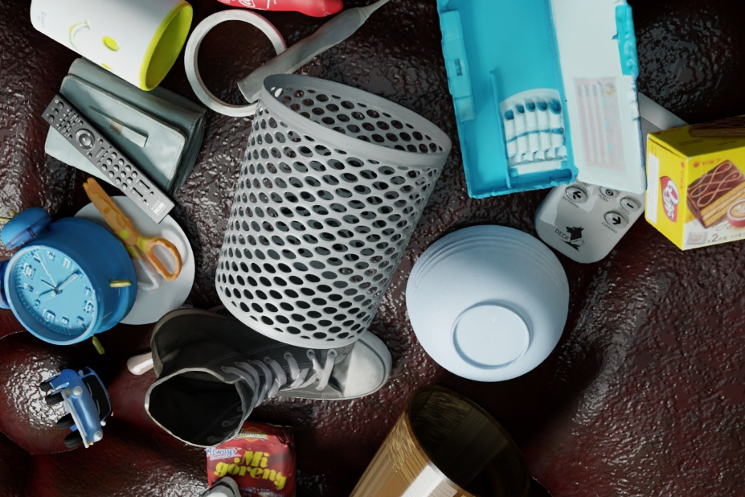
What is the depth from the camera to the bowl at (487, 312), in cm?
66.2
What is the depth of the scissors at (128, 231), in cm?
70.6
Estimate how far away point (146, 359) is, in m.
0.742
